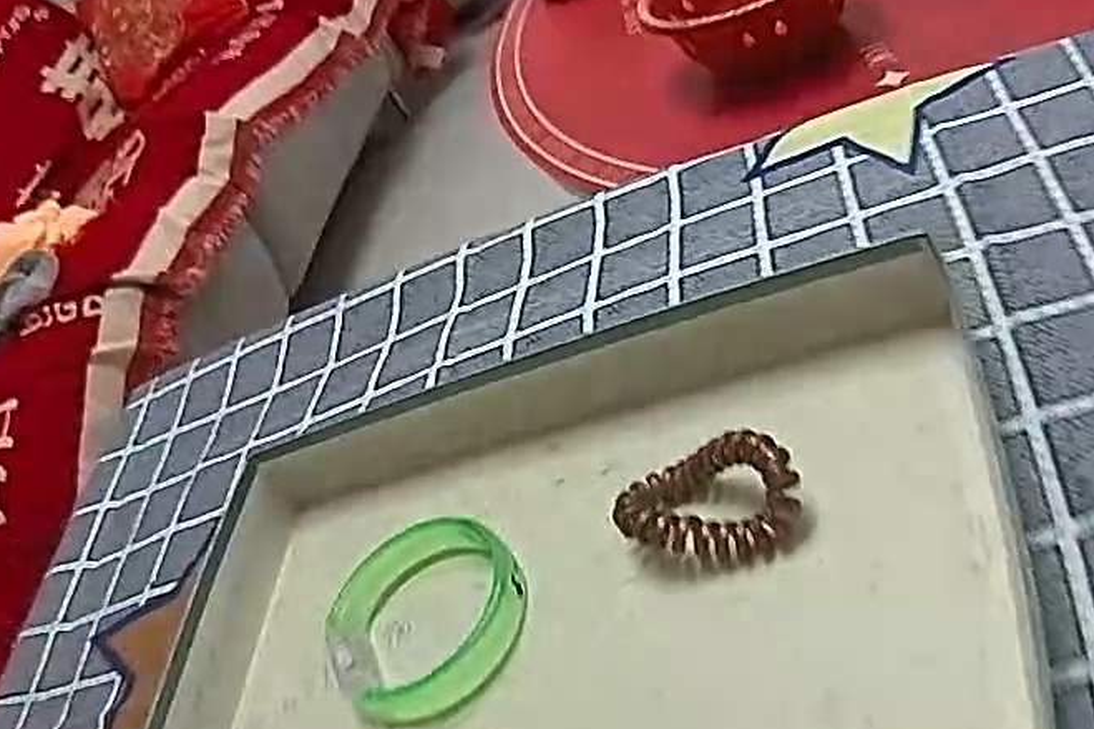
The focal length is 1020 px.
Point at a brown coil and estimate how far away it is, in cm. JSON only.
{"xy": [641, 515], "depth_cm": 31.7}
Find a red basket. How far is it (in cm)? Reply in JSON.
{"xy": [771, 12], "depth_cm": 67.1}
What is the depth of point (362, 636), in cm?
35.7
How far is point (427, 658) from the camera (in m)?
0.342
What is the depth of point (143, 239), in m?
1.318
